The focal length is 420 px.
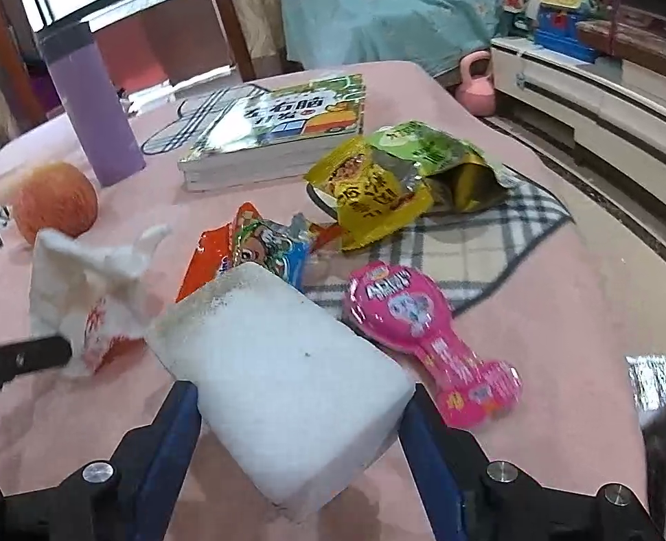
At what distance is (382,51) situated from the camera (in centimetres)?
125.8

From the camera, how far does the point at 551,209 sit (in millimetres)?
209

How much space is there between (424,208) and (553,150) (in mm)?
1133

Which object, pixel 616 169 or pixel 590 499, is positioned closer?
pixel 590 499

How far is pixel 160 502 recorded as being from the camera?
0.071m

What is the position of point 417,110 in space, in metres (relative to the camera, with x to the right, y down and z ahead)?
(0.077, -0.142, 0.356)

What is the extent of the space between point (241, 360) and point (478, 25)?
1.509 m

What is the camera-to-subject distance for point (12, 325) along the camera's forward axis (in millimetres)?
235

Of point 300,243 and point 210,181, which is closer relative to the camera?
point 300,243

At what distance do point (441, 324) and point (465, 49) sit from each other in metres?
1.402

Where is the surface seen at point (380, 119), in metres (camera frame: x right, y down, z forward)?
(0.043, -0.131, 0.353)

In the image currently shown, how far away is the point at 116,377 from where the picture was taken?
0.596ft

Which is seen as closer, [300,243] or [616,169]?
[300,243]

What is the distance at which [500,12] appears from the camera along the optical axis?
120.0 cm

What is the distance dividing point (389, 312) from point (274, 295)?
0.063m

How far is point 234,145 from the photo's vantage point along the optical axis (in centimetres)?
31.0

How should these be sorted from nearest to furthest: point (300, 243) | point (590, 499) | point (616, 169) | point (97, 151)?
point (590, 499) < point (300, 243) < point (97, 151) < point (616, 169)

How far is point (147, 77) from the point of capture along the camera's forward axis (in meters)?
2.698

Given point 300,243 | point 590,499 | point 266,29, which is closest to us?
point 590,499

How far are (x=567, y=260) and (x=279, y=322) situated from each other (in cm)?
14.3

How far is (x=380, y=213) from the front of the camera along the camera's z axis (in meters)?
0.209

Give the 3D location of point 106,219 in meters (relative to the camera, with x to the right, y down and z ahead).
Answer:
(-0.187, -0.044, 0.317)

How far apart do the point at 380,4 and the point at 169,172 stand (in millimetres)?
1219
